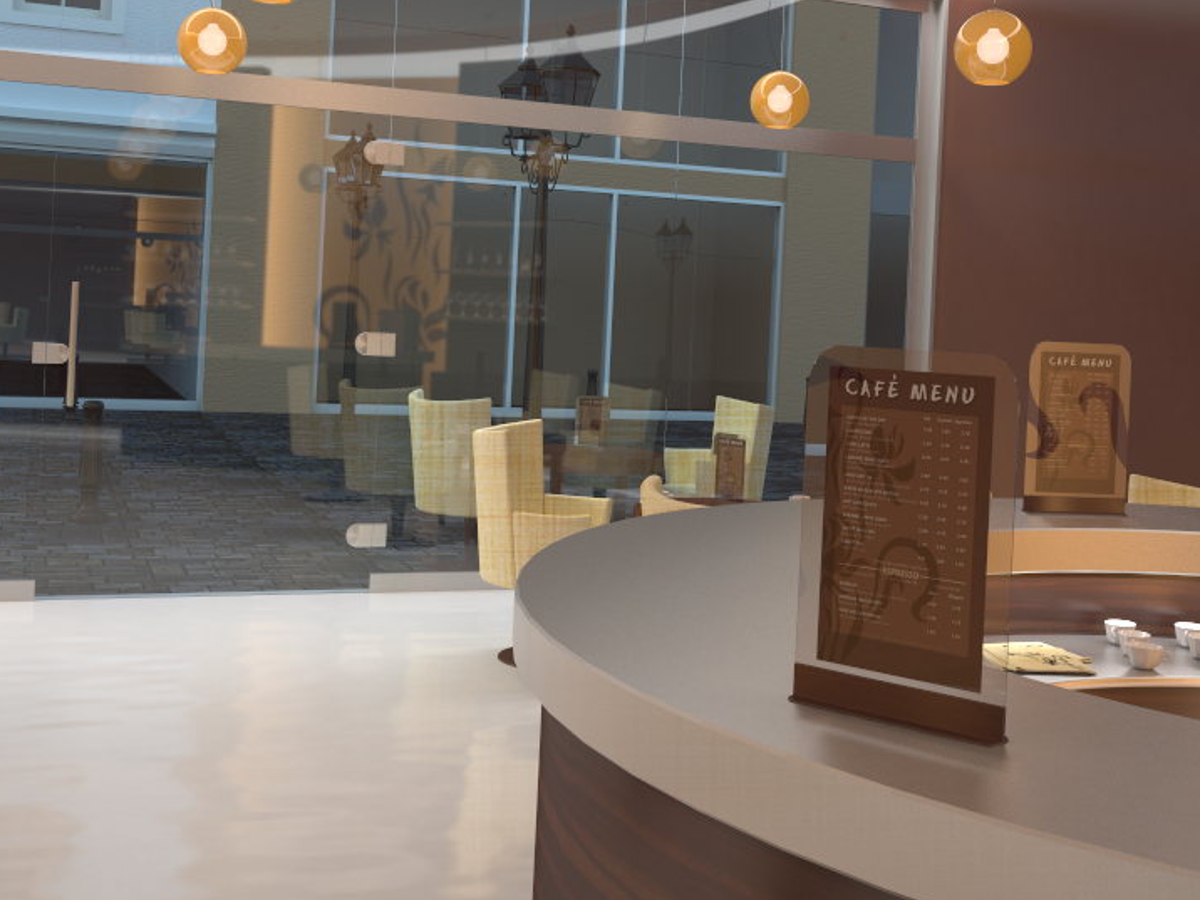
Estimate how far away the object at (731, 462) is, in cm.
659.3
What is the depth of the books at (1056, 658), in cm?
321.5
